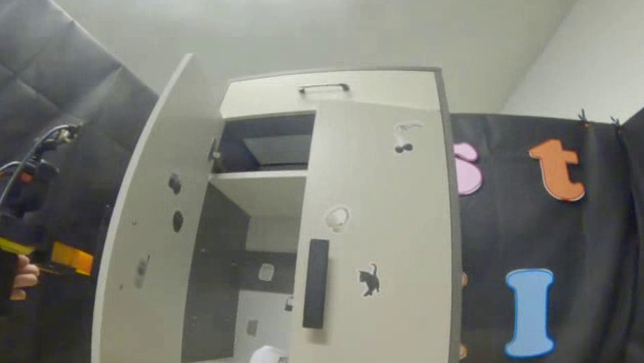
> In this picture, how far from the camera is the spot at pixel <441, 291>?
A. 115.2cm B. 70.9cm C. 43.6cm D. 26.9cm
C. 43.6cm
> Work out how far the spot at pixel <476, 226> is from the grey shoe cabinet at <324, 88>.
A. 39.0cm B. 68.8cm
B. 68.8cm
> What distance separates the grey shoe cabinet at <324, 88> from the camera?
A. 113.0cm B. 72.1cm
B. 72.1cm
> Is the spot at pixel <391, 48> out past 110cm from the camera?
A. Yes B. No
A. Yes
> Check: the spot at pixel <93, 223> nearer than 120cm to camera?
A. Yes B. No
A. Yes
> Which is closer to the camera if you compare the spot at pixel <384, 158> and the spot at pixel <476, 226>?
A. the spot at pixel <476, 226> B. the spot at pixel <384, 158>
B. the spot at pixel <384, 158>
